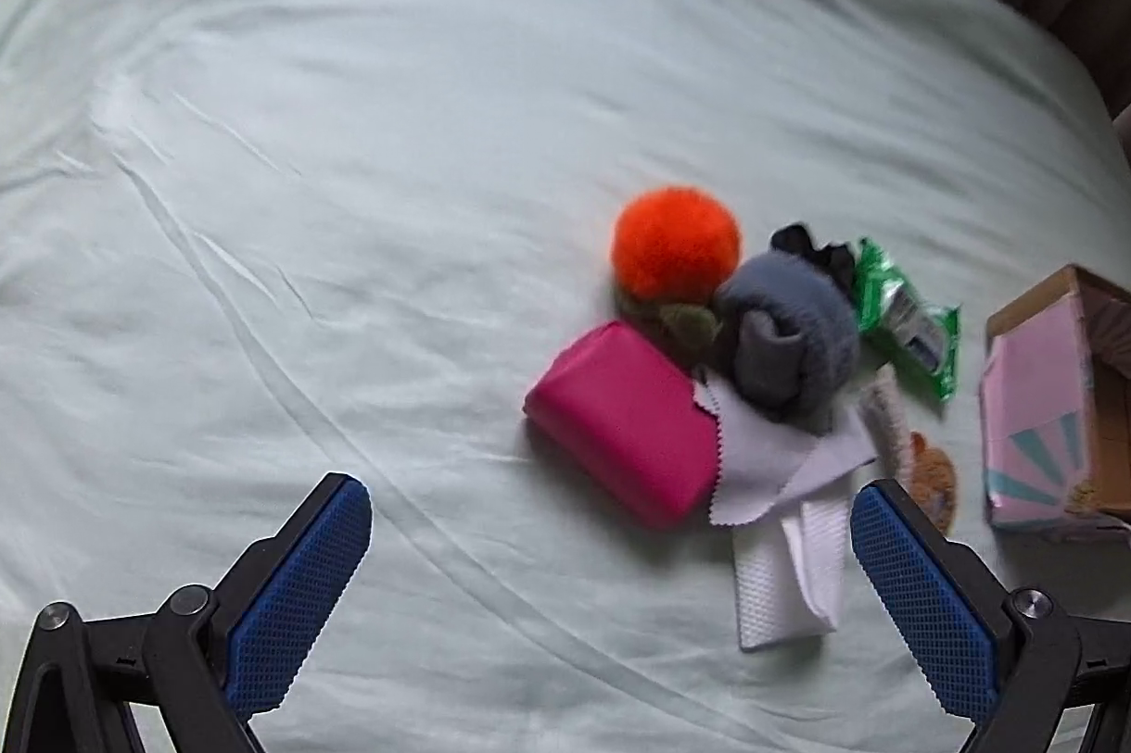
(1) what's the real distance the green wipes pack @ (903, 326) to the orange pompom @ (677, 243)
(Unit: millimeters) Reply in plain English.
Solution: Measured point to point, the green wipes pack @ (903, 326) and the orange pompom @ (677, 243) are 165 millimeters apart.
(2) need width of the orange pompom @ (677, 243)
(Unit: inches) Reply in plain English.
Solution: Width-wise, the orange pompom @ (677, 243) comes in at 2.7 inches.
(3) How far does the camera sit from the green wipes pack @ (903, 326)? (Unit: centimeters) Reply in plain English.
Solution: The depth of the green wipes pack @ (903, 326) is 33.6 centimeters.
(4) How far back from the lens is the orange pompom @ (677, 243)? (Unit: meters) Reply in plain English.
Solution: Along the camera's viewing axis, the orange pompom @ (677, 243) is 0.296 meters out.
